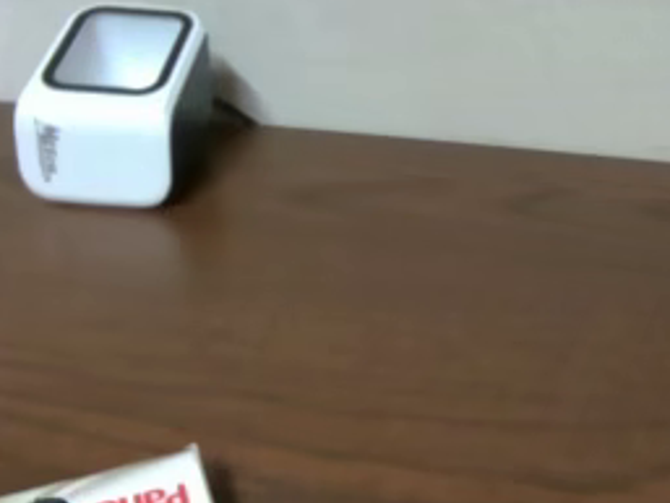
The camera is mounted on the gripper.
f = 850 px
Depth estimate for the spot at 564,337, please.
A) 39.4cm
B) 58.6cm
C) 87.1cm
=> A
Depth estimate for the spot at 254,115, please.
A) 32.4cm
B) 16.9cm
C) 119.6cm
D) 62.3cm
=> D
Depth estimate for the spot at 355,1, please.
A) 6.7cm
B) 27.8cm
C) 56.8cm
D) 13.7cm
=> C
